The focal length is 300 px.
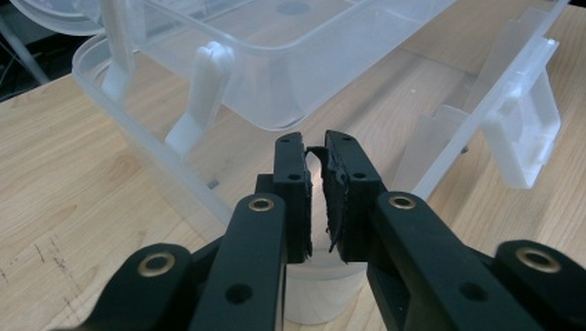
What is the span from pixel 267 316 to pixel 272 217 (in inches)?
1.07

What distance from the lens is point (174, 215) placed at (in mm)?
213

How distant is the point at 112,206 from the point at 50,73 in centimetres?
174.8

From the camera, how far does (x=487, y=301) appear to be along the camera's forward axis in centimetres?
4.7

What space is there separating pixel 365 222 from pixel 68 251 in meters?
0.207

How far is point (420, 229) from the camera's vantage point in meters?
0.065

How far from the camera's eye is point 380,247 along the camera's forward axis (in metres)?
0.077

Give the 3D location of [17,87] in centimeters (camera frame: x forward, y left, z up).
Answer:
(138.7, 128.4, 36.5)

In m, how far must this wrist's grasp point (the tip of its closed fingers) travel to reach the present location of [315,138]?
0.154

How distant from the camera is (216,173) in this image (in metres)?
0.238

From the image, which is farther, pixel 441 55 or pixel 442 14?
pixel 442 14

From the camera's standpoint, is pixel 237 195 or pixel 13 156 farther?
pixel 13 156

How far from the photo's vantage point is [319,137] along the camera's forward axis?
0.859ft

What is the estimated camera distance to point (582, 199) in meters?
0.216

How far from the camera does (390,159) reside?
243mm

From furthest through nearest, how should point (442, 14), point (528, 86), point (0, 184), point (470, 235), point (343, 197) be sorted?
point (442, 14)
point (0, 184)
point (470, 235)
point (528, 86)
point (343, 197)

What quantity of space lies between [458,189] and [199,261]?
0.212 metres

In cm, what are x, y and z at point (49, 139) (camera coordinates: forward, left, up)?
(26.7, 21.9, 2.3)

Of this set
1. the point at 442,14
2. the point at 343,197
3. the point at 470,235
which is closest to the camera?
the point at 343,197

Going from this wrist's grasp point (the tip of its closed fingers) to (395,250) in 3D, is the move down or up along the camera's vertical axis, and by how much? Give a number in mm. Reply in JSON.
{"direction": "down", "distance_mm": 23}

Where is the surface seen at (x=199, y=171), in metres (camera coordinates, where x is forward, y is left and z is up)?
(0.240, 0.075, -0.005)

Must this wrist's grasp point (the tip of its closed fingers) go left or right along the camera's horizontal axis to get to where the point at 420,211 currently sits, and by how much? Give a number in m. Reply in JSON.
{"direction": "right", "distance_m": 0.026}

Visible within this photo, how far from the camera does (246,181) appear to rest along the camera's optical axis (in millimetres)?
232

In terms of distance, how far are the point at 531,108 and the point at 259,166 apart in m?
0.183

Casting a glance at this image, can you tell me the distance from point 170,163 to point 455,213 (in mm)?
190

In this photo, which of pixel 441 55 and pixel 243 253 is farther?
pixel 441 55

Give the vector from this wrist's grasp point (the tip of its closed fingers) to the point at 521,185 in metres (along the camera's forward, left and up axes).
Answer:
(0.049, -0.115, -0.015)
